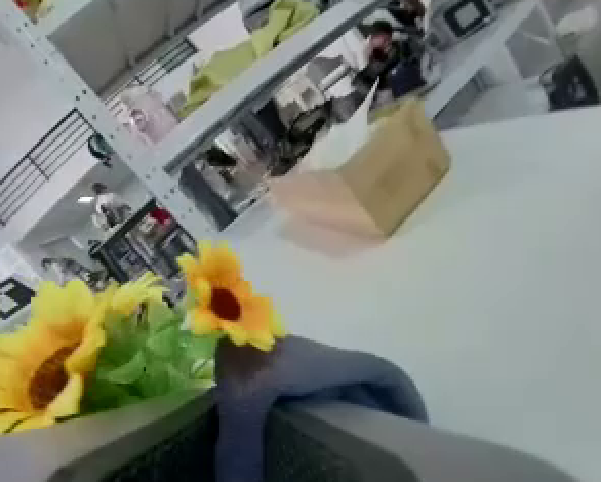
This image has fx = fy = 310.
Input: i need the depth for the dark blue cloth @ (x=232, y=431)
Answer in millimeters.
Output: Roughly 87 millimeters.
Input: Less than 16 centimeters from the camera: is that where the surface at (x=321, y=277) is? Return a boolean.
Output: False
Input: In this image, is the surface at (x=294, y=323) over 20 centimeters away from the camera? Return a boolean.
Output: True
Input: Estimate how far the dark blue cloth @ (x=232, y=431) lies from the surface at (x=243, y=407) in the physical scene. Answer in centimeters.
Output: Roughly 1.0 centimeters.
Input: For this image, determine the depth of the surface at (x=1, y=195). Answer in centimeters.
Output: Roughly 475.9 centimeters.
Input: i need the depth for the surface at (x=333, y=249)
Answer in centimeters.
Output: Roughly 35.6 centimeters.
